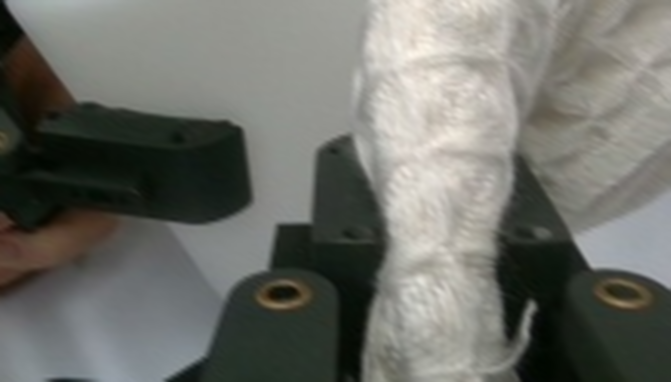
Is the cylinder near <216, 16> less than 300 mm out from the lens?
yep
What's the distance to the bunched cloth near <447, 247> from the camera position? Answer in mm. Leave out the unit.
76
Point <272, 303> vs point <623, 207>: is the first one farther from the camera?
nope
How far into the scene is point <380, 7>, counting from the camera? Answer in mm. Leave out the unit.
87
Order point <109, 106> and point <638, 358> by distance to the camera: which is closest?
point <638, 358>
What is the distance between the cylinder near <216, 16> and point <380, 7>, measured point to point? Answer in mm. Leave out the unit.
61
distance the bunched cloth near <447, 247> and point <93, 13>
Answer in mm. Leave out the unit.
99
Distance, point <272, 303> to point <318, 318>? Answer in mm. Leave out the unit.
5
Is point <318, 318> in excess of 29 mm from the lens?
yep
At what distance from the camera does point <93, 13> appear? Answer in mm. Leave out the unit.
139
